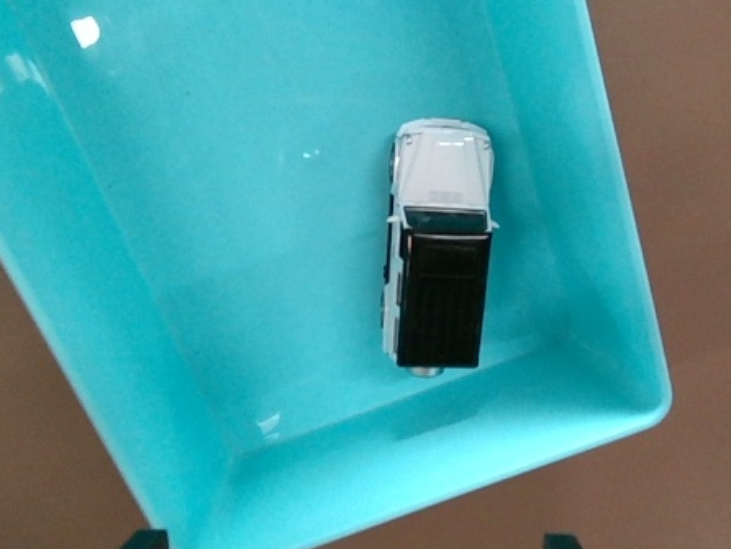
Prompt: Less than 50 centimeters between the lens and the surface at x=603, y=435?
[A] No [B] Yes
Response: [B]

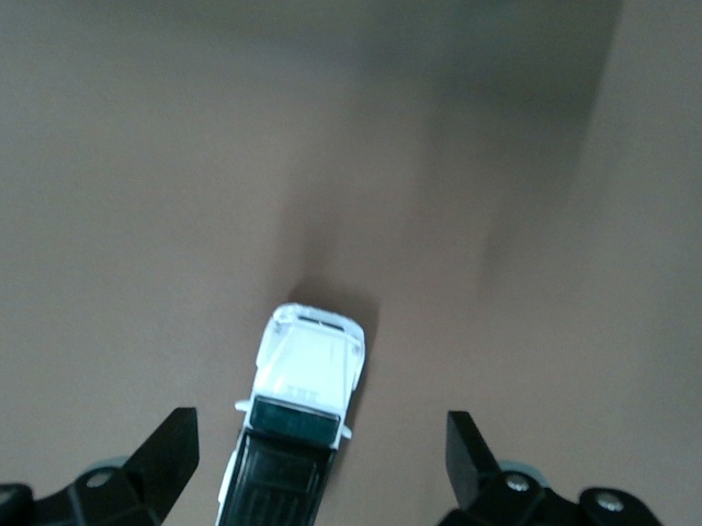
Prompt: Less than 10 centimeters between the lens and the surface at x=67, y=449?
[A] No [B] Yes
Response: [A]

